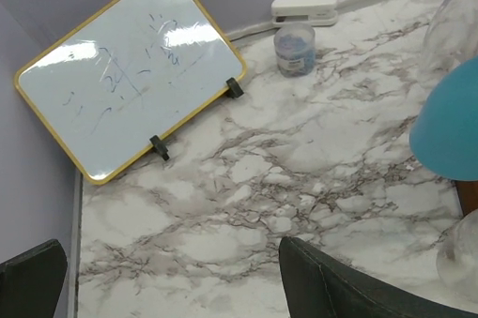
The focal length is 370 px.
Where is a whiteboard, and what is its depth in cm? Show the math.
Pixel: (132, 73)
Opposite edges: (53, 133), (208, 15)
Size in pixels = √((208 - 53)² + (133 - 15)²) = 195 px
Actual size ≈ 29.6 cm
Distance = focal length · actual size / size in pixels = 370 · 29.6 / 195 = 56.2 cm
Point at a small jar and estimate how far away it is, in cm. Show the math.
Pixel: (295, 37)
Opposite edges: (294, 22), (294, 76)
Size in pixels = 76 - 22 = 54 px
Actual size ≈ 7.7 cm
Distance = focal length · actual size / size in pixels = 370 · 7.7 / 54 = 52.8 cm
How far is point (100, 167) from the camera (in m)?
0.549
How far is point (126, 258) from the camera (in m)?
0.513
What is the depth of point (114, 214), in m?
0.552
